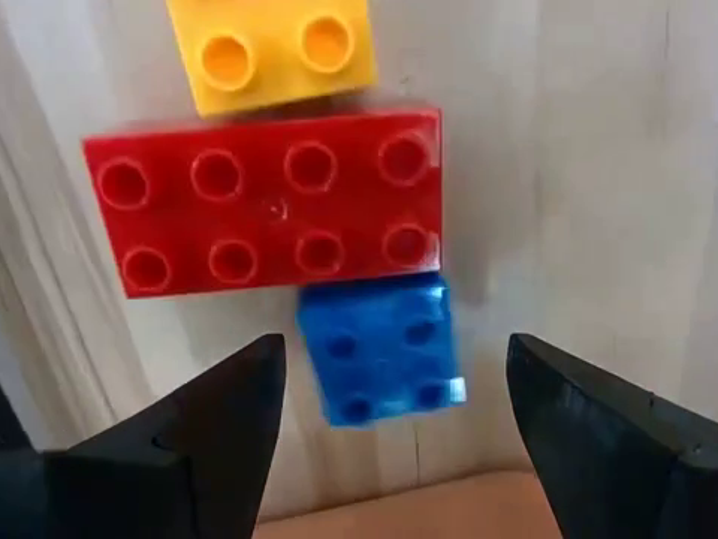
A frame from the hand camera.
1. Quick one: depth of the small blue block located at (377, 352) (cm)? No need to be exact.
about 10 centimeters
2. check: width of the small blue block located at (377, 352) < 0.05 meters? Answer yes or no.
yes
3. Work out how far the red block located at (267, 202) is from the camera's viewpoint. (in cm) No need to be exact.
about 8 centimeters
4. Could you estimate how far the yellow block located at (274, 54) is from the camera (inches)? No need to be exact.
about 3 inches
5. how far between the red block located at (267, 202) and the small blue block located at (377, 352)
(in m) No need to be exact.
about 0.04 meters
